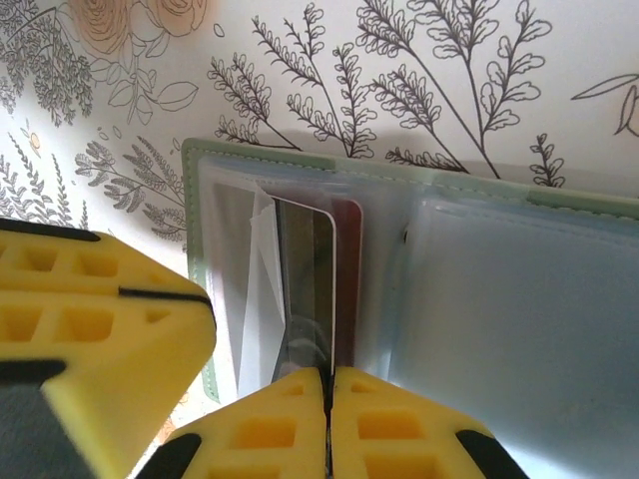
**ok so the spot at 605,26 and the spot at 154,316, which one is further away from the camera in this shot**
the spot at 154,316

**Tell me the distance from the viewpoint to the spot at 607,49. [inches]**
approx. 2.6 inches

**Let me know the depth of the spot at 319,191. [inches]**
approx. 3.9 inches

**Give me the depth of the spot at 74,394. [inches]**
approx. 2.7 inches

